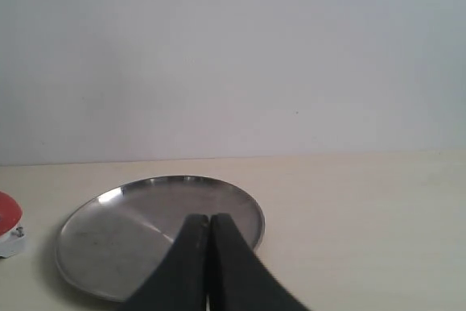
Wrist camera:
How far from the tips of my gripper is the plate at x=129, y=230? Answer: about 16.1 in
